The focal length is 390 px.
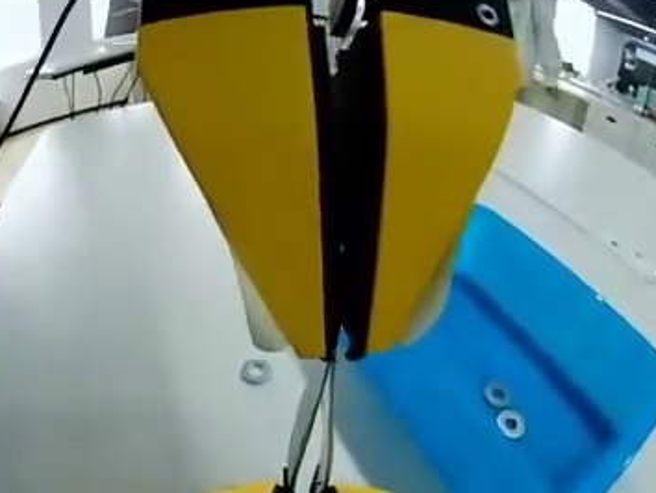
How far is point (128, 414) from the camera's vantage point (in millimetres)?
154

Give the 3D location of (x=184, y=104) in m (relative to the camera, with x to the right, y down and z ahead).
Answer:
(-0.016, -0.017, 0.042)

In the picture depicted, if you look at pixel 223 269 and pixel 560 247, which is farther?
pixel 560 247

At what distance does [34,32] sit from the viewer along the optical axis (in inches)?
114.91

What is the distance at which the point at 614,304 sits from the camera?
10.02 inches

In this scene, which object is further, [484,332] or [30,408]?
[484,332]

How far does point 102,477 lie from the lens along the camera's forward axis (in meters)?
0.125

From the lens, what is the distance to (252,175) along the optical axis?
0.149ft

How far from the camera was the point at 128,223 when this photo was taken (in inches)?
11.72

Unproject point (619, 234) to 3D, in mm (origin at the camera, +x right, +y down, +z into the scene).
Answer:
(338, -29, 365)

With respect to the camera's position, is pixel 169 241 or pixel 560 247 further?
pixel 560 247

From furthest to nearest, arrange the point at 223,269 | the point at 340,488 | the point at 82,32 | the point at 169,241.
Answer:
1. the point at 82,32
2. the point at 169,241
3. the point at 223,269
4. the point at 340,488

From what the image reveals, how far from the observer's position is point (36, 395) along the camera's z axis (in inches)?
6.00

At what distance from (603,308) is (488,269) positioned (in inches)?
3.29

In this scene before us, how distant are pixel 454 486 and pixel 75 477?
16.3 cm

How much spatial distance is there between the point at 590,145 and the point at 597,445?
2.730ft

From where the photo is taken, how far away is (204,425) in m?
0.155

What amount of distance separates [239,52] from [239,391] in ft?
0.534

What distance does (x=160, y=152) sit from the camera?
43.9 cm

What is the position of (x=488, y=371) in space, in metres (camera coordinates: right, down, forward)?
(0.087, 0.064, 0.190)

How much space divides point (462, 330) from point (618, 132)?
8.343 ft

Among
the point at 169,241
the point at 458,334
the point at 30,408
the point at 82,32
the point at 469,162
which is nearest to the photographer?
the point at 469,162

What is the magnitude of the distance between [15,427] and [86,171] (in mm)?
348
